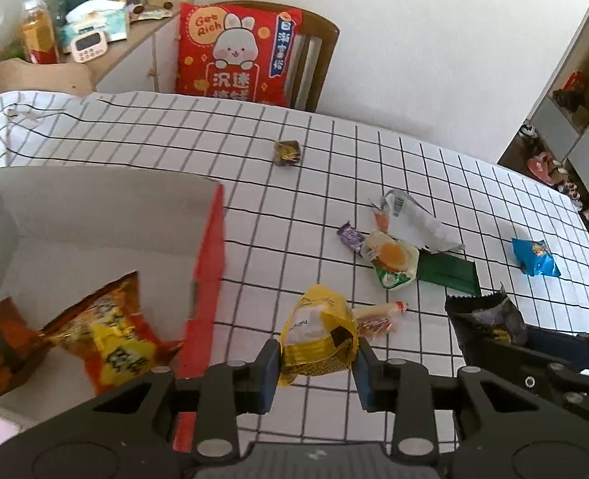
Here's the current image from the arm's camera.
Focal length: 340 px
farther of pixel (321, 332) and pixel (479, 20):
pixel (479, 20)
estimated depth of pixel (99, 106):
0.50 m
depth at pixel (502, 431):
0.05 m
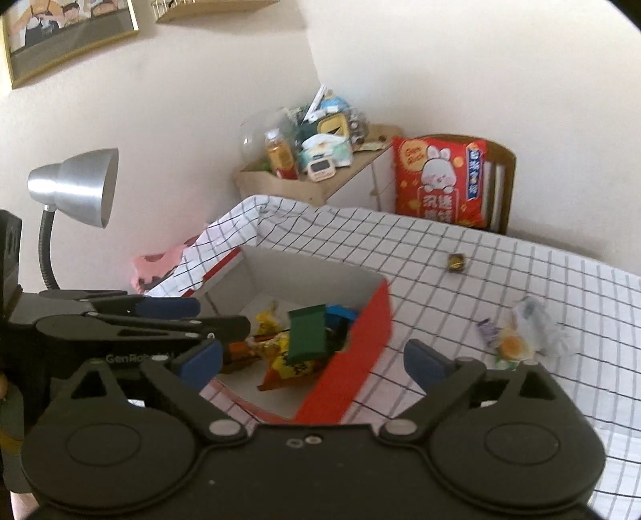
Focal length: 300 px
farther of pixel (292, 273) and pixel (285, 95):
pixel (285, 95)
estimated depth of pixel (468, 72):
0.77 m
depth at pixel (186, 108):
0.73 m
